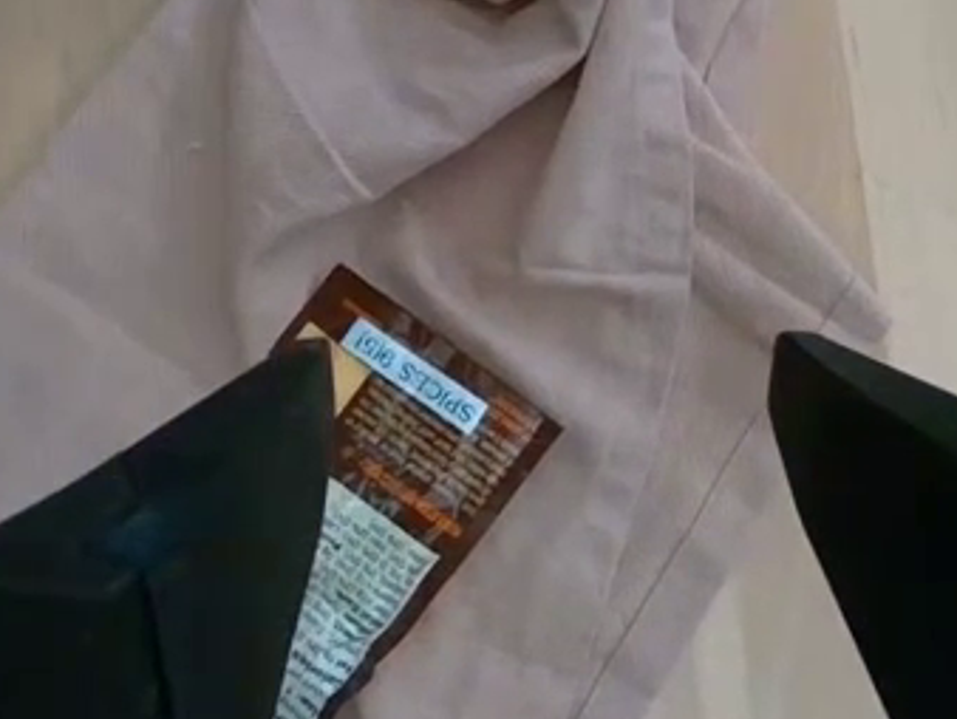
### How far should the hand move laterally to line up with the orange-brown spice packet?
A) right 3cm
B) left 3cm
B)

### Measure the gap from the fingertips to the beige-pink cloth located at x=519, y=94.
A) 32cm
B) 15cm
B)

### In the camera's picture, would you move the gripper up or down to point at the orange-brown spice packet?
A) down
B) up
A)

